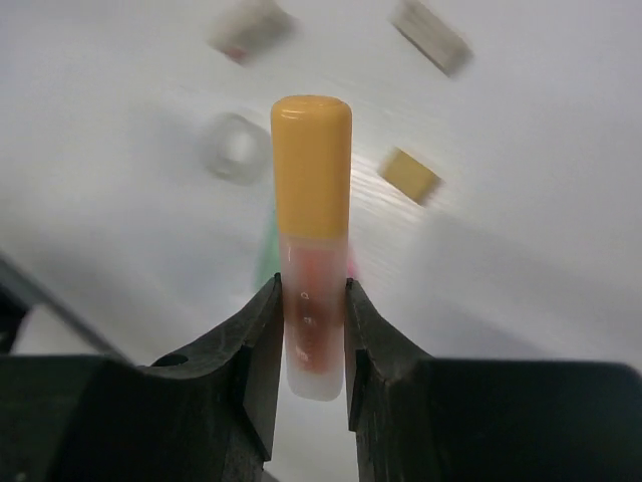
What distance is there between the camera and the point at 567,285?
0.755 feet

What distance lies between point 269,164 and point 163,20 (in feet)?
0.563

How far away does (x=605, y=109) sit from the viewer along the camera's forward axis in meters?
0.225

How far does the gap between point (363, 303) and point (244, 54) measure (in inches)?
10.58

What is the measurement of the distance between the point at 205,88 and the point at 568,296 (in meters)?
0.305

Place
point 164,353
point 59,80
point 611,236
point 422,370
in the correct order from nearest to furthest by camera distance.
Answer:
point 422,370, point 611,236, point 164,353, point 59,80

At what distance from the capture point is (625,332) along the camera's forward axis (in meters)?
0.220

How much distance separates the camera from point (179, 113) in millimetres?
332

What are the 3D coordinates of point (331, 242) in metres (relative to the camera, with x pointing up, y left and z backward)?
(-0.001, -0.001, -0.121)

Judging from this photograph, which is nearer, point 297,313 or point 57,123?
point 297,313

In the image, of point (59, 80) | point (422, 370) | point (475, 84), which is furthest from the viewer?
point (59, 80)

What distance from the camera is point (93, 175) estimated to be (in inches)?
14.42

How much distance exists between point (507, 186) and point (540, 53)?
83 mm

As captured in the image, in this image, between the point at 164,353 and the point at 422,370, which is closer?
the point at 422,370

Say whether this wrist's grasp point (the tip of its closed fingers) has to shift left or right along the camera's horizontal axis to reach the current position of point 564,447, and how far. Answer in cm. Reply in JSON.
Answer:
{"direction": "right", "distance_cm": 2.4}

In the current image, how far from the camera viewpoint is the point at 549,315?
0.233m

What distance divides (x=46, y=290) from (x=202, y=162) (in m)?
0.220

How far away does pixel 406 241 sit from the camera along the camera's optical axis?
0.264 m

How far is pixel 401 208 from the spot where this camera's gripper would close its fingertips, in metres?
0.134

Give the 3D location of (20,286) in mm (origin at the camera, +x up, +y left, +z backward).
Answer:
(-50, 317, -399)

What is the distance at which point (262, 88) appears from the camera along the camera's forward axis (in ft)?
0.999

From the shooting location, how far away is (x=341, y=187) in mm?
114

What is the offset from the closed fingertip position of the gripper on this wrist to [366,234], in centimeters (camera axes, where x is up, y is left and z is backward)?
(2.2, -3.1, -12.4)

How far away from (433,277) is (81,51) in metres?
0.388

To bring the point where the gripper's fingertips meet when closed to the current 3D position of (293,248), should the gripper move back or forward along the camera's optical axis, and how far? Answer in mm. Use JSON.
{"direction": "back", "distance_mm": 27}

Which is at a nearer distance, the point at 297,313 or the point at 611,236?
the point at 297,313

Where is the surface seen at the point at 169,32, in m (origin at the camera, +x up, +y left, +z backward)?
(0.178, 0.140, -0.338)
